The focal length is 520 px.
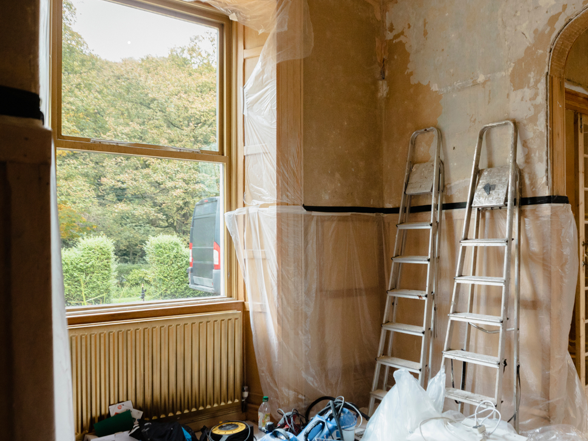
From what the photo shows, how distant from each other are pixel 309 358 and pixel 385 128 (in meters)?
1.82

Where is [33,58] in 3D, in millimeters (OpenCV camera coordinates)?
(-399, -254, 918)

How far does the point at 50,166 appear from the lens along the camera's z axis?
926 mm

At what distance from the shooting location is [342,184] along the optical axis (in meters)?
3.78

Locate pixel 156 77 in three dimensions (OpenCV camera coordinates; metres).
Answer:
(-0.85, -0.92, 3.61)

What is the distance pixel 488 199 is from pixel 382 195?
102 cm

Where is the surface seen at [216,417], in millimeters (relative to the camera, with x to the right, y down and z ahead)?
(-493, 1329, 3580)

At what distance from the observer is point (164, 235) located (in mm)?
3592

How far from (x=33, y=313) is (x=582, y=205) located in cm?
363

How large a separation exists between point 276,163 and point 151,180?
2.61 ft

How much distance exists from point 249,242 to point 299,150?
0.71 metres

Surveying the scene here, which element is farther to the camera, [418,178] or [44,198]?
[418,178]

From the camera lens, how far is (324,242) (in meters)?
3.66

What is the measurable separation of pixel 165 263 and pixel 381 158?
1734mm

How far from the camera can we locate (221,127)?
3.81m

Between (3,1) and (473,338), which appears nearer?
(3,1)

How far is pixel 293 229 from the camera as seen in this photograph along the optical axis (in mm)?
3512

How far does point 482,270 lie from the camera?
3.20 m

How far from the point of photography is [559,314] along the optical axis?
276cm

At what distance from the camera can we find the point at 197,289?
3709 mm

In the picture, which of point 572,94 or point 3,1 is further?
point 572,94
